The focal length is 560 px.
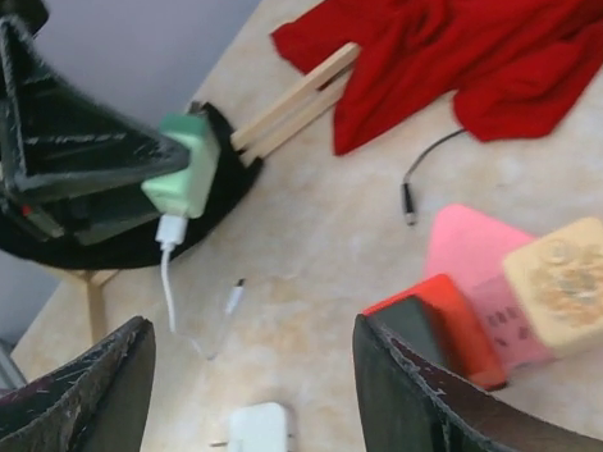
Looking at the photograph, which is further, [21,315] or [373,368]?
[21,315]

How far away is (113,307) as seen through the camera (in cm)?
61.2

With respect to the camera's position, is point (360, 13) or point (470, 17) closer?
point (470, 17)

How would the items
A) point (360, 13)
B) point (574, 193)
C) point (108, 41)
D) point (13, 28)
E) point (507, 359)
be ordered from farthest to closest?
point (108, 41)
point (360, 13)
point (574, 193)
point (507, 359)
point (13, 28)

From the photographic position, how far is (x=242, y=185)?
0.586 metres

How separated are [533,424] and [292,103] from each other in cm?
50.4

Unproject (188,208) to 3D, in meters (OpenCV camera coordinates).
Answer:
(-0.060, -0.009, 0.294)

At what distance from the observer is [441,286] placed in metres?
0.314

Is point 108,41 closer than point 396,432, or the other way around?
point 396,432

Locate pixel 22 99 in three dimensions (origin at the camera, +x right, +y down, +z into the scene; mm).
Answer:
(-139, -63, 271)

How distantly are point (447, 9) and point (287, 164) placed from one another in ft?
0.678

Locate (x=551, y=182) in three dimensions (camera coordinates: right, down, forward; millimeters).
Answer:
(184, -32, 421)

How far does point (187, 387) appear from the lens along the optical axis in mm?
496

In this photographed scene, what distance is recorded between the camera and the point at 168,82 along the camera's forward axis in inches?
30.81

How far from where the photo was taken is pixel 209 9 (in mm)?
801

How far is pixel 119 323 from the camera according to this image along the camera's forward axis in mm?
593

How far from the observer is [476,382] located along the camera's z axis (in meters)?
0.303

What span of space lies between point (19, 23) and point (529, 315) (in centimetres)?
30.2

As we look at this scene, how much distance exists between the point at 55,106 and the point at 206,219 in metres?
0.309

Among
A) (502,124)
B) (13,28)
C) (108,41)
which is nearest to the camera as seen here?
(13,28)

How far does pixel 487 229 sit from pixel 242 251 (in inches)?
9.97

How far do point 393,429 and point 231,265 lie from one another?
454 mm

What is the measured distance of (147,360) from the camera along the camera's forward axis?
137mm
